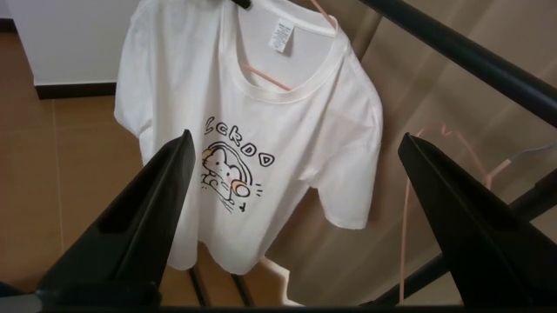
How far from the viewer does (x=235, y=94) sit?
501 millimetres

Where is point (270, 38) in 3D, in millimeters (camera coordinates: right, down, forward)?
(-11, -195, 459)

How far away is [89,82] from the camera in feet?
4.75

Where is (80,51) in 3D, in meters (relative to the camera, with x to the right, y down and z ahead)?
(-0.951, -0.512, 1.335)

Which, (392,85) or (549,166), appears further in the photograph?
(392,85)

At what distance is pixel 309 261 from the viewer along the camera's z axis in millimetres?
1016

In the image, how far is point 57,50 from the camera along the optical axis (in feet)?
4.23

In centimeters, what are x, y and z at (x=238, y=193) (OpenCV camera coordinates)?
(-8.5, 8.1, 62.7)

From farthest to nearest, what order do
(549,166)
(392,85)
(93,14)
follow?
(93,14), (392,85), (549,166)

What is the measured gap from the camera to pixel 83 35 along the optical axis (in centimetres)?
129.0

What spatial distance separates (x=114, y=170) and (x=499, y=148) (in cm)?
137.2

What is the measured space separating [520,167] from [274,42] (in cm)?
44.9

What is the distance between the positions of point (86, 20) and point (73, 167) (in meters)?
0.67

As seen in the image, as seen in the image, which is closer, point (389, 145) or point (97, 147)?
point (389, 145)

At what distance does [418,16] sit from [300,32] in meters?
0.20

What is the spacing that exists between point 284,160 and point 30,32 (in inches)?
54.27

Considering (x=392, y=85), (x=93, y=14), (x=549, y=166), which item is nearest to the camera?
(x=549, y=166)

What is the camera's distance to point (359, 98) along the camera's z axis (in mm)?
481

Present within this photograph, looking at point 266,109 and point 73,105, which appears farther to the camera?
point 73,105

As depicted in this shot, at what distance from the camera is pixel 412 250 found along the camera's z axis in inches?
26.37

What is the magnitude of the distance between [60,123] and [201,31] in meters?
1.29

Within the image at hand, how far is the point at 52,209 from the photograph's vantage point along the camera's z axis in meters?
1.06

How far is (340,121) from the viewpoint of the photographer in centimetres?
51.3
